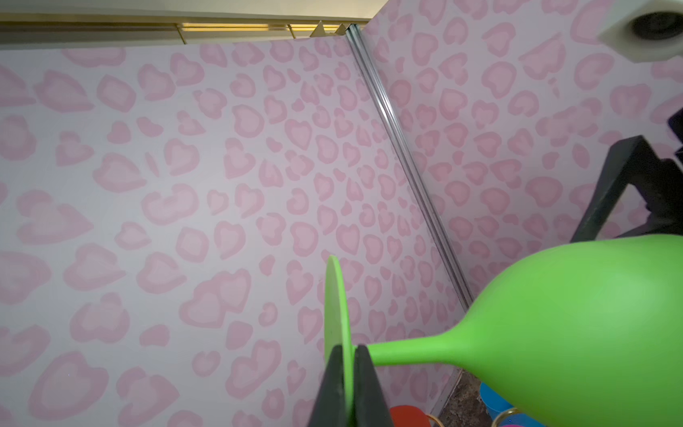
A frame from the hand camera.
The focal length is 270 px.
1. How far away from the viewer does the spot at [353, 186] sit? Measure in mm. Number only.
704
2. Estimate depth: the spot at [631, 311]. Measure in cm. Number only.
8.5
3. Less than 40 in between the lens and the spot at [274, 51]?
Yes.
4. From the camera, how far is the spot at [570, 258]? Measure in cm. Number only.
10.5
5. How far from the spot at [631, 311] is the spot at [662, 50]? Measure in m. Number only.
0.119
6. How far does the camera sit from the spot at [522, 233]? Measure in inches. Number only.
27.2
